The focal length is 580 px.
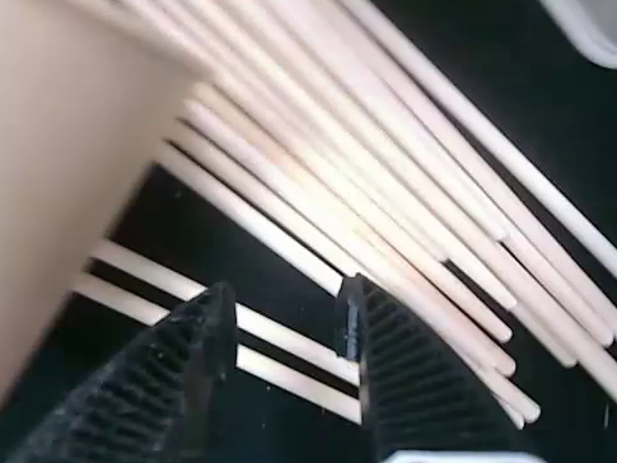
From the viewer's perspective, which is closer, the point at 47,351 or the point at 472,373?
the point at 472,373

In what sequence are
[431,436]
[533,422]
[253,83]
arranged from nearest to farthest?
1. [431,436]
2. [253,83]
3. [533,422]

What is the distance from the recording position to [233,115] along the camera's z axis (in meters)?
0.15

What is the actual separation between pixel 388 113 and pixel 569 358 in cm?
9.0

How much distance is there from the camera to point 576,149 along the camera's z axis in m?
0.17

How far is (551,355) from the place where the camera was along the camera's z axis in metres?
0.18

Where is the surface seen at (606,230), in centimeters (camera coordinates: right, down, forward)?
(8.8, 0.0, 17.6)

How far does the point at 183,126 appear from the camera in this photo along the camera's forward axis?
15.0 cm

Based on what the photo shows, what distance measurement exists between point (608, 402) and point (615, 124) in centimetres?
8.3

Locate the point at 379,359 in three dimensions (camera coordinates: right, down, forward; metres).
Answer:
(0.013, 0.023, 0.105)

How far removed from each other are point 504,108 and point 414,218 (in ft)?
0.14

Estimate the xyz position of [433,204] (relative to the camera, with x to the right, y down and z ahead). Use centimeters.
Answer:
(3.4, -0.8, 16.1)

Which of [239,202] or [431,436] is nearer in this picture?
[431,436]

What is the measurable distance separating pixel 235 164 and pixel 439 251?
0.06 m

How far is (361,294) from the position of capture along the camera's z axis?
125 millimetres

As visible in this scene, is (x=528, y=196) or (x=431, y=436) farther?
(x=528, y=196)

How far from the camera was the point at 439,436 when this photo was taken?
0.09 m

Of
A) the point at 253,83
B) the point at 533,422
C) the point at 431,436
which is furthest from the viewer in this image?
the point at 533,422

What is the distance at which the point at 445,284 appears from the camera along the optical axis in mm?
167

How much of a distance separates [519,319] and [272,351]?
7.2 cm

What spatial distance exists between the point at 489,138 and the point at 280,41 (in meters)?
0.06

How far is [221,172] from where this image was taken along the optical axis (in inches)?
6.04

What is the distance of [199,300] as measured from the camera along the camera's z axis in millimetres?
114
